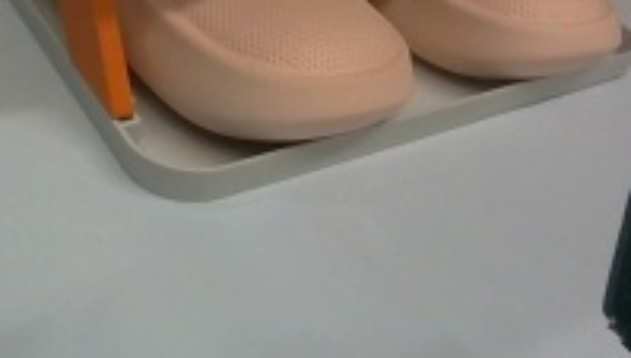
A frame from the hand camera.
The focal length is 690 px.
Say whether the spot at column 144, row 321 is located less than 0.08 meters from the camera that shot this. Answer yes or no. No
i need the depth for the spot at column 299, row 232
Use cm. 20.0 centimeters
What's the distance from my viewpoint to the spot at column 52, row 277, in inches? 6.6 inches
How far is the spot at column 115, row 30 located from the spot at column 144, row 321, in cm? 8.6 centimeters
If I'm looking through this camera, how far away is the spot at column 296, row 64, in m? 0.199 meters
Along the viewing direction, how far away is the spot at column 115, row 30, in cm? 19.6 centimeters
